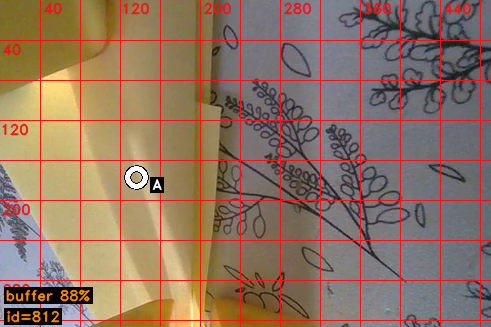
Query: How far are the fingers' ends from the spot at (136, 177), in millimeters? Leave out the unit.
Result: 36
